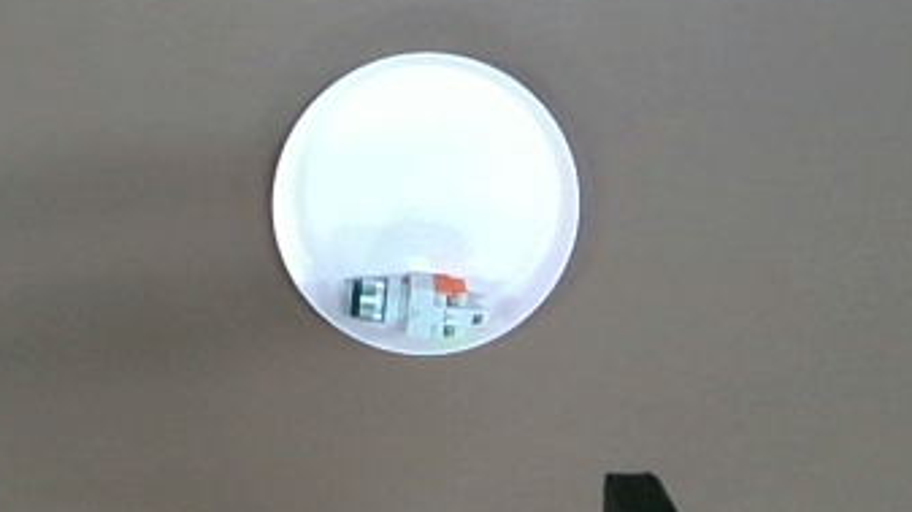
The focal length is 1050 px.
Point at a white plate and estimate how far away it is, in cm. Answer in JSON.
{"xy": [423, 182], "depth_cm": 64.4}
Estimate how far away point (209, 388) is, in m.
0.662
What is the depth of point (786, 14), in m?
0.633
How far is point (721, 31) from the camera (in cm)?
63.4
